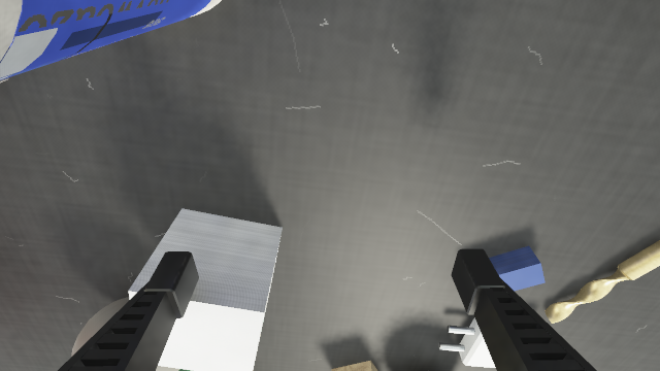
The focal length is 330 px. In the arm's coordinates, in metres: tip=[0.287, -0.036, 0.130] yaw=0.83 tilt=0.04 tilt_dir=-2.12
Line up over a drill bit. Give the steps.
Drill bit: pixel (605, 283)
Where the gripper would land: (328, 198)
Offset right in the picture ≈ 0.153 m
Offset up in the picture ≈ -0.051 m
Picture right, in the arm's axes = (cos(yaw), sin(yaw)) = (cos(0.83), sin(0.83)) = (0.675, 0.738)
Picture up, in the arm's axes = (-sin(yaw), cos(yaw)) = (-0.738, 0.675)
Move = offset right * picture right + offset up * picture up = 0.153 * (0.675, 0.738) + (-0.051) * (-0.738, 0.675) = (0.141, 0.078) m
Goal = tip + move = (0.287, -0.036) + (0.141, 0.078) = (0.428, 0.042) m
Length of the move = sqrt(0.141^2 + 0.078^2) = 0.161 m
Lined up already (within 0.02 m)? 0.161 >= 0.02, so no
